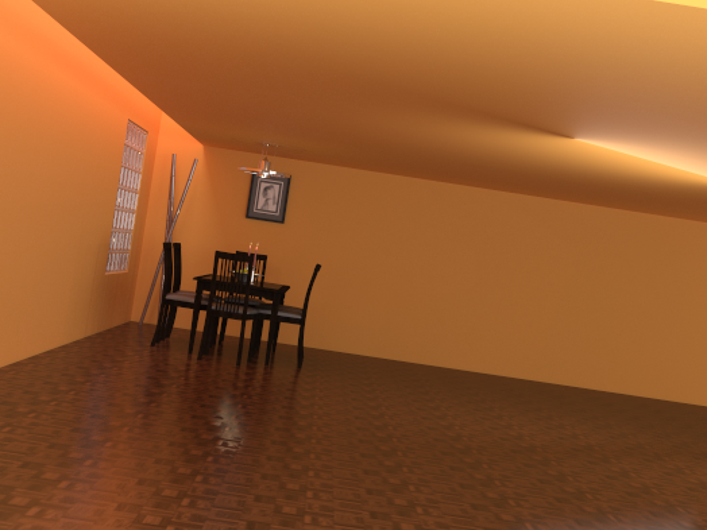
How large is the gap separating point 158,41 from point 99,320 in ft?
15.3

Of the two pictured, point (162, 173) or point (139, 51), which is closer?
point (139, 51)

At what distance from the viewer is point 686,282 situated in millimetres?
11258

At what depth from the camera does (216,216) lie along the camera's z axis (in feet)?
36.6

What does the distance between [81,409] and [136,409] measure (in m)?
0.33

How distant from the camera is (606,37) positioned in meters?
3.75

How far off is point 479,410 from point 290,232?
362cm

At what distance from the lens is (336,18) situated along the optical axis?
4108 mm

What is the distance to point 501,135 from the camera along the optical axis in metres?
6.79

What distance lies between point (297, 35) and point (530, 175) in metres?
4.81

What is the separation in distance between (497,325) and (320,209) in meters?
1.98

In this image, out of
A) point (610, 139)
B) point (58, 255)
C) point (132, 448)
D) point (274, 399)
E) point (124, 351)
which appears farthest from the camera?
point (124, 351)

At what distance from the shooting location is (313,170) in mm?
11162

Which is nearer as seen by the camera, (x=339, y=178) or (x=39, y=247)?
(x=39, y=247)

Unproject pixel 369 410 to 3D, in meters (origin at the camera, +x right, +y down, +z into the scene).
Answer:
(0.09, 0.88, 7.23)

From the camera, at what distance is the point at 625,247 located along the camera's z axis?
36.9ft

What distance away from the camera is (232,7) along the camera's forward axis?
13.8ft

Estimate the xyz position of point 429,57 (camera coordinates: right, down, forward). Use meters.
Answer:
(0.29, -0.80, 4.60)

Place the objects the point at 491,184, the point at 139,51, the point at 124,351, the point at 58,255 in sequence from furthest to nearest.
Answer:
the point at 491,184 > the point at 124,351 > the point at 58,255 > the point at 139,51

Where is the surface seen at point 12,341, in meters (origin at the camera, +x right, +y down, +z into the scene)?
(-1.96, 0.44, 6.89)

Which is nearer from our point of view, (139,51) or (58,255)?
(139,51)

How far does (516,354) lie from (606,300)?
99 centimetres

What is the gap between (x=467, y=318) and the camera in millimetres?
11211
